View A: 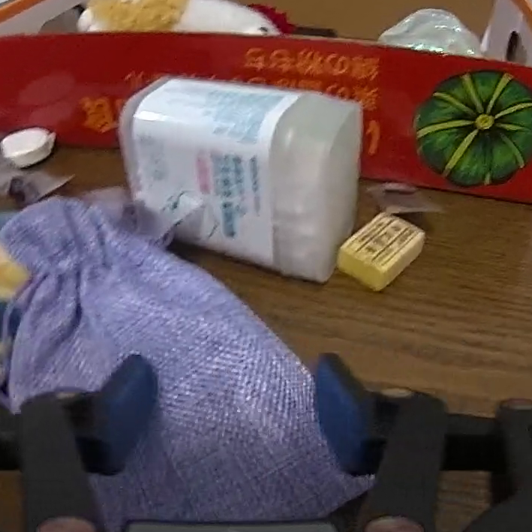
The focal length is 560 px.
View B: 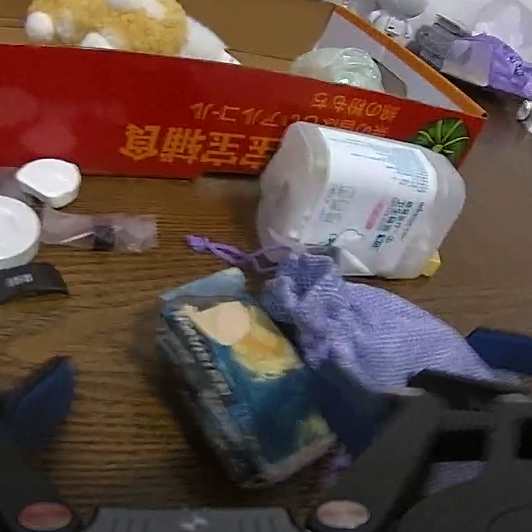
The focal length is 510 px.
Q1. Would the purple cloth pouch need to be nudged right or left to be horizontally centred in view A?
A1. Right.

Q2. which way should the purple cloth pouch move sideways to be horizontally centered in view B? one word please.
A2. Left.

